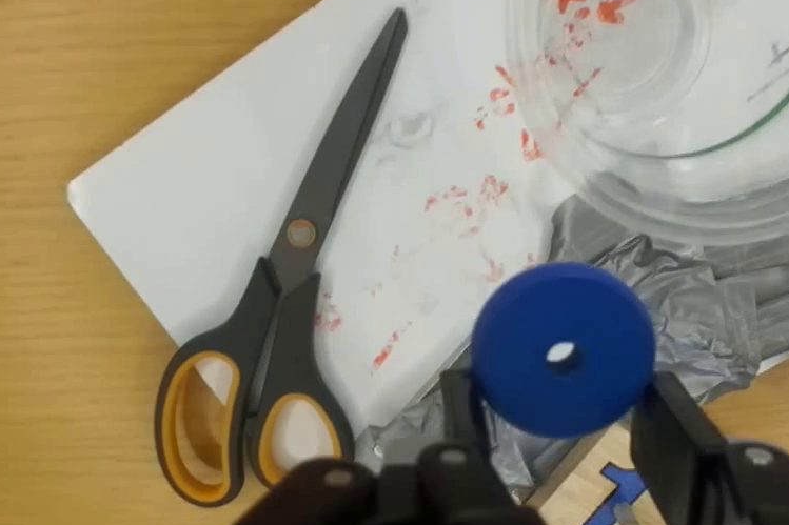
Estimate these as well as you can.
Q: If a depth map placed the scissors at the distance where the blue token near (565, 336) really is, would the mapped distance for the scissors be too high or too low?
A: too low
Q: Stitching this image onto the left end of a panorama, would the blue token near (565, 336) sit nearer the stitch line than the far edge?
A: yes
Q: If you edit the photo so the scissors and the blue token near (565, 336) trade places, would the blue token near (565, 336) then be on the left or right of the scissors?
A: left
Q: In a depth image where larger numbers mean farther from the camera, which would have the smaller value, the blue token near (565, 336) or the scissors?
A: the blue token
